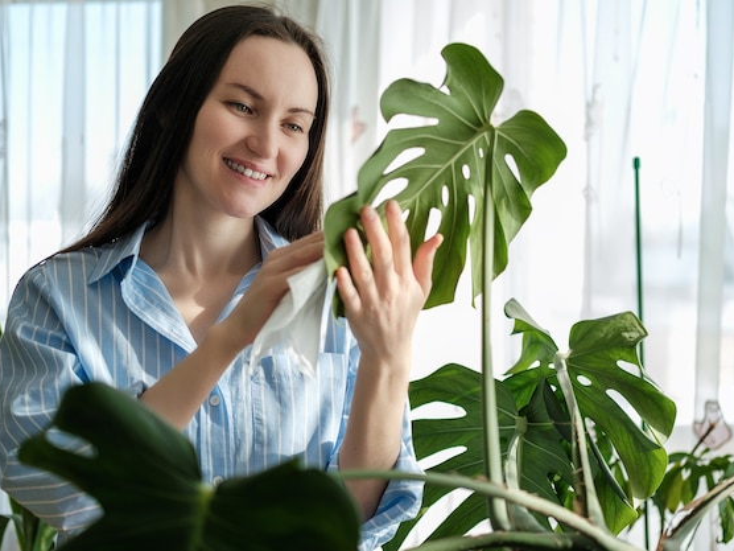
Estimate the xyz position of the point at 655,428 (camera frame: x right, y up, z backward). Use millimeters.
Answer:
(298, -158, -1075)

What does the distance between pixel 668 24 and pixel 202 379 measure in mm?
1803

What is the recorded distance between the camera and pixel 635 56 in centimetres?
239

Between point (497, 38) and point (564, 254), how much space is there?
539 millimetres

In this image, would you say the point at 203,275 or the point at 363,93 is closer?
the point at 203,275

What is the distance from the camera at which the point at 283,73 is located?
1118 millimetres

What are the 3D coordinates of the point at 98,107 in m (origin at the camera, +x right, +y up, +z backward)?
(-0.69, 0.43, -2.67)

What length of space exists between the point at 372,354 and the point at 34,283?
449mm

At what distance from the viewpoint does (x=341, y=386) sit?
4.01ft

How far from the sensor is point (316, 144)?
127 cm

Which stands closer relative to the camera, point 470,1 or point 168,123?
point 168,123

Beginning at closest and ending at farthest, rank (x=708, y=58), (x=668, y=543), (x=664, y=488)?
(x=668, y=543) < (x=664, y=488) < (x=708, y=58)

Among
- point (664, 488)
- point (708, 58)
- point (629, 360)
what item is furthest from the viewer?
point (708, 58)

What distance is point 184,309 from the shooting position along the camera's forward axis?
49.0 inches

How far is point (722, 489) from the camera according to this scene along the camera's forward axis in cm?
78

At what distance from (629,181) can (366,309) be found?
1685mm

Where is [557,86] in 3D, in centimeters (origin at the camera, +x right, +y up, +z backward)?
(45, 44, -243)

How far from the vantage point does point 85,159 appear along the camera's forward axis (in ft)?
8.78

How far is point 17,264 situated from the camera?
2.68 meters

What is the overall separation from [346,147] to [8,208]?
3.00 feet

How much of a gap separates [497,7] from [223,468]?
1640mm

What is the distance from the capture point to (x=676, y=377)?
7.81 ft

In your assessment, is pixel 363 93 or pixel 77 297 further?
pixel 363 93
